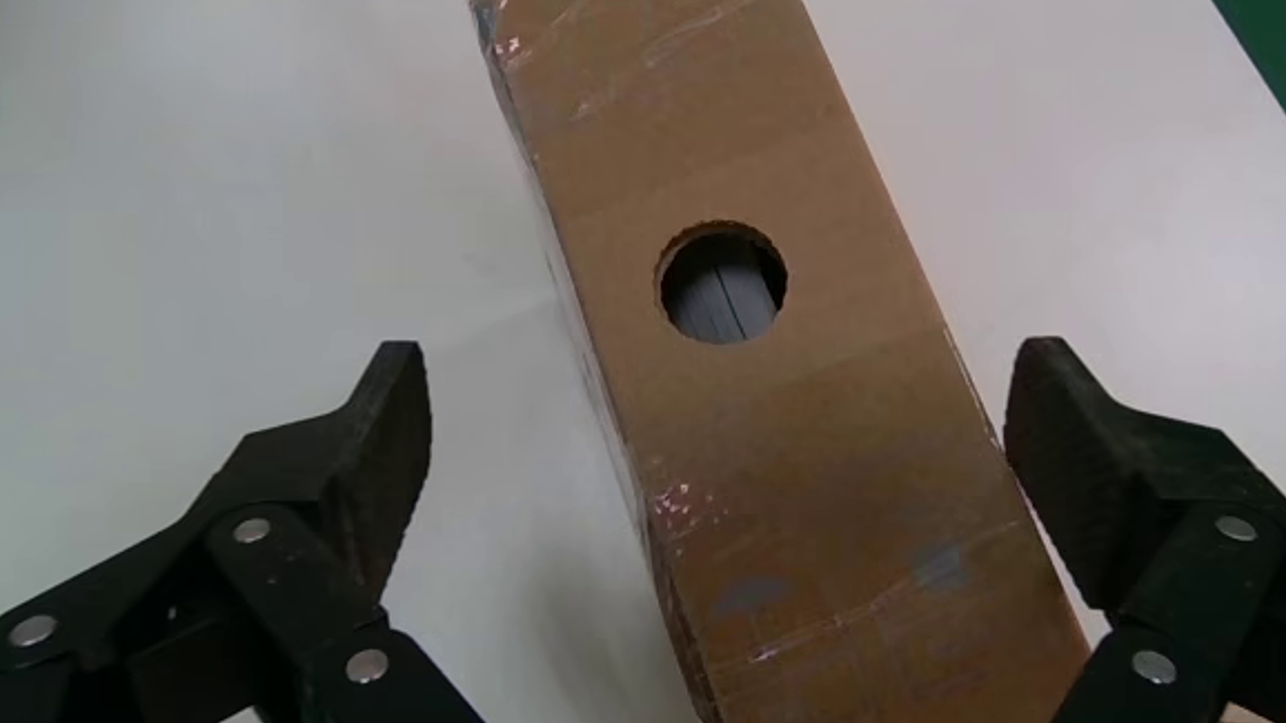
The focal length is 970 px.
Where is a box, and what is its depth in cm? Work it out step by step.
Pixel: (875, 639)
Opposite edges: (595, 375), (906, 242)
Size in pixels = √((906 - 595)² + (375 - 242)²) = 338 px
Actual size ≈ 5.0 cm
Depth = focal length × actual size / size in pixels = 970 × 5.0 / 338 = 14.3 cm
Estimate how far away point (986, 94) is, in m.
0.435
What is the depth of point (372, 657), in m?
0.085
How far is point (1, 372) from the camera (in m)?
0.396
